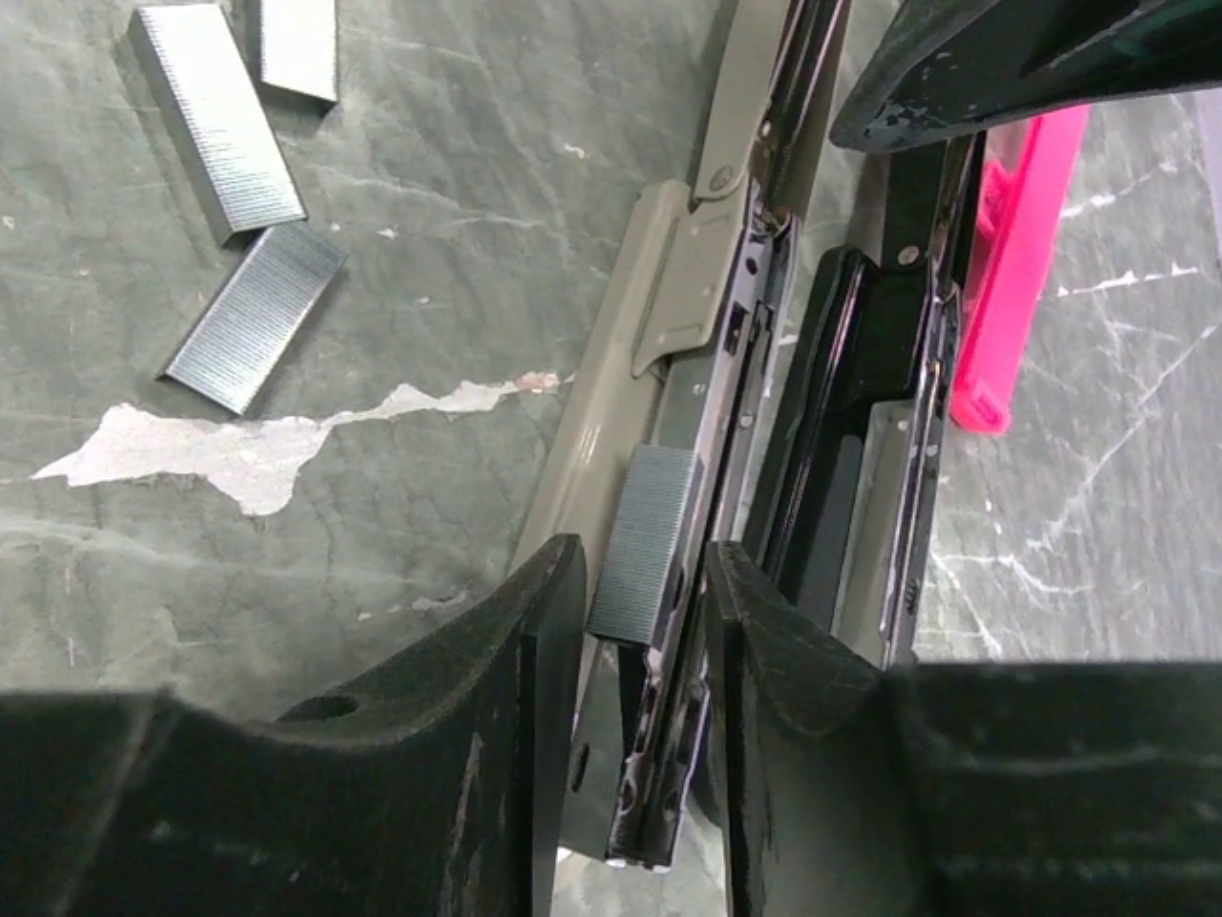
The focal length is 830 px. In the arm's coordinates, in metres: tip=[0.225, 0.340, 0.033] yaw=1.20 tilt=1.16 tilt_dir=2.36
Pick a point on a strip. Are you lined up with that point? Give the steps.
Strip: at (243, 333)
Where the gripper would land if lowered straight down: (645, 558)
Error right in the image ≈ -0.063 m
Error up in the image ≈ 0.033 m
Image right, in the arm's axes = (cos(yaw), sin(yaw)) = (cos(1.20), sin(1.20)) = (0.362, 0.932)
Image up, in the arm's axes = (-sin(yaw), cos(yaw)) = (-0.932, 0.362)
Move = error right * image right + error up * image up = -0.063 * (0.362, 0.932) + 0.033 * (-0.932, 0.362) = (-0.054, -0.047) m
Goal = tip + move = (0.225, 0.340) + (-0.054, -0.047) = (0.171, 0.293) m
Length of the move = sqrt((-0.054)^2 + (-0.047)^2) = 0.072 m
Lined up (within 0.02 m)? 0.072 >= 0.02, so no
